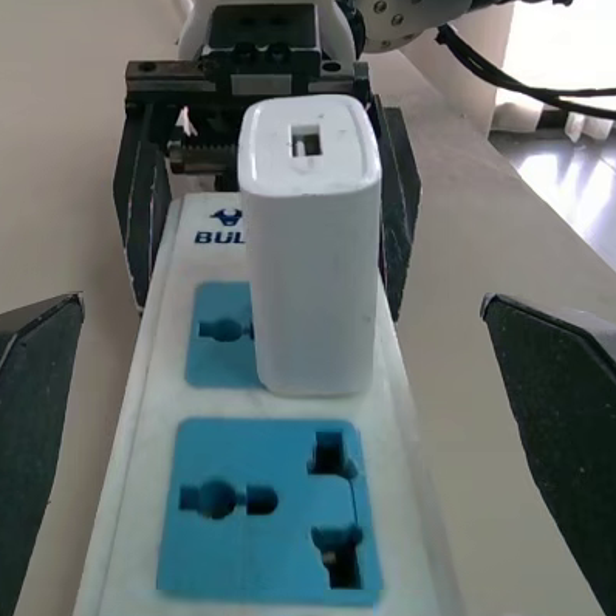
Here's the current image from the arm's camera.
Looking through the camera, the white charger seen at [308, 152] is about 11.4 cm away.
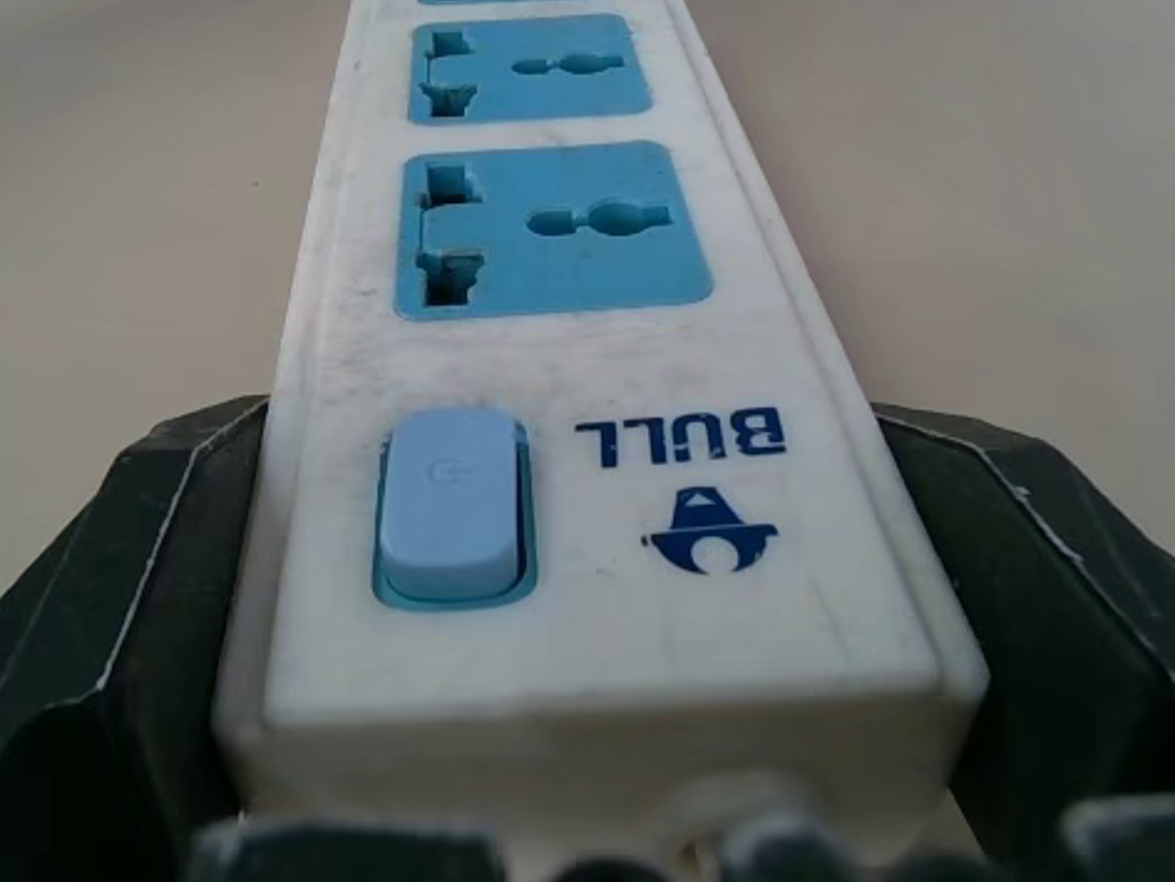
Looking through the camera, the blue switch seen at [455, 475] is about 7.6 cm away.
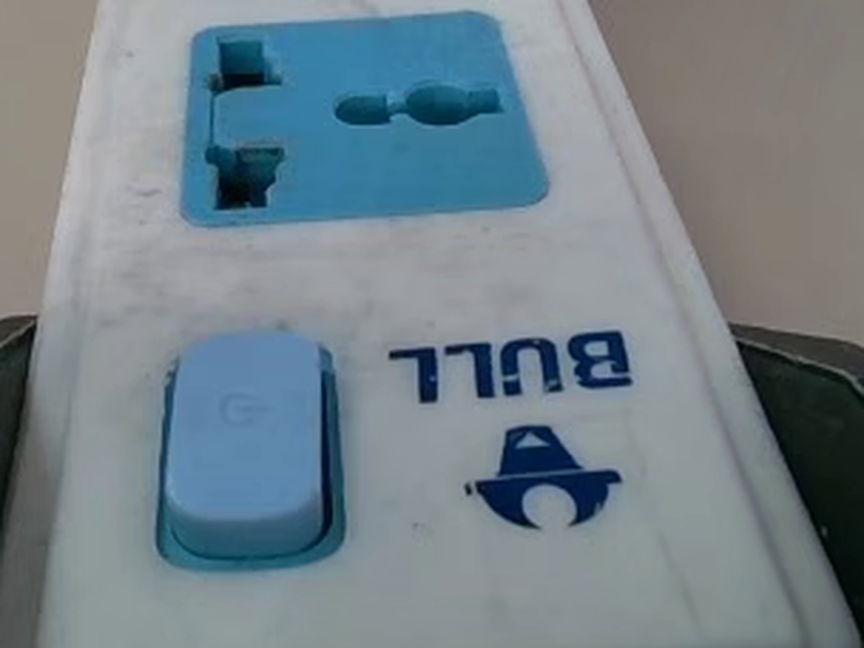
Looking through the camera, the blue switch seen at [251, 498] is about 7.1 cm away.
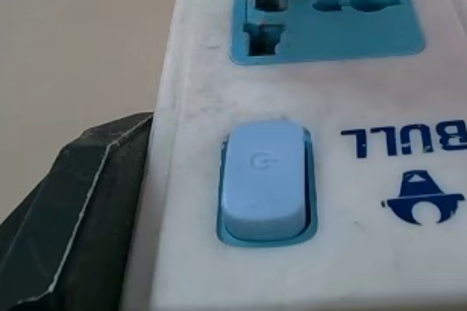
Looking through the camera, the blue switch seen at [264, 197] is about 7.2 cm away.
